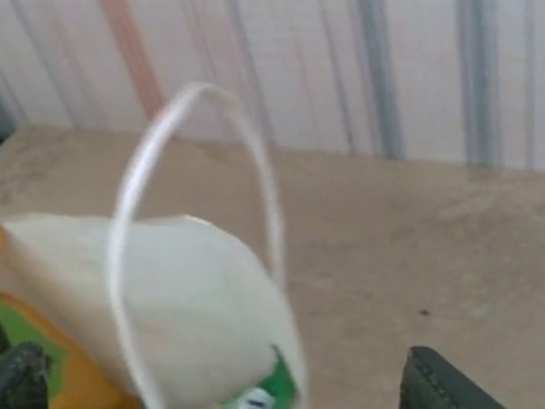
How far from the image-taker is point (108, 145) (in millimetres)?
786

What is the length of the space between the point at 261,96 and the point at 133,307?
0.38 meters

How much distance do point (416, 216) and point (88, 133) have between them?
43.4cm

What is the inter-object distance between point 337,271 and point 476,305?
0.11 metres

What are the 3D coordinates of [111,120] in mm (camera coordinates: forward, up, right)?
(790, 102, -196)

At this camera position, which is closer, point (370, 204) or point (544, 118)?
point (544, 118)

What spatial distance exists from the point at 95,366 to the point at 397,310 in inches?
9.96

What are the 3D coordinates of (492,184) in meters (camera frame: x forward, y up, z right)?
(0.595, 0.019, 0.191)

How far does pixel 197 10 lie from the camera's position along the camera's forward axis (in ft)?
2.03

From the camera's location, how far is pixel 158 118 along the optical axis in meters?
0.76

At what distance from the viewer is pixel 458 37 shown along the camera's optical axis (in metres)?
0.53

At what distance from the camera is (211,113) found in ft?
2.34

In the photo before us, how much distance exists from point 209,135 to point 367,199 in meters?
0.21

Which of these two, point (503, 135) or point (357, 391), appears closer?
point (357, 391)

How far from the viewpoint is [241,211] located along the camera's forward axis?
645 mm

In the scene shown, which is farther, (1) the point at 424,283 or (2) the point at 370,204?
(2) the point at 370,204

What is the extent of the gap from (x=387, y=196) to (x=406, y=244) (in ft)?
0.20

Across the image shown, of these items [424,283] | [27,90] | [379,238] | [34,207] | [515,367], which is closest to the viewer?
[515,367]

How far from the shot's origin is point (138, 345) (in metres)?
0.34

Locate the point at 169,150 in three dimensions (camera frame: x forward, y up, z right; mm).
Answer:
(747, 62, -118)

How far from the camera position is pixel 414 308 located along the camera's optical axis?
520 mm

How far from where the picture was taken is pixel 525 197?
0.57 meters

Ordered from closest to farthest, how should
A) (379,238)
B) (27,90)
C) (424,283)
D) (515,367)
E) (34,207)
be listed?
(515,367) < (424,283) < (379,238) < (34,207) < (27,90)
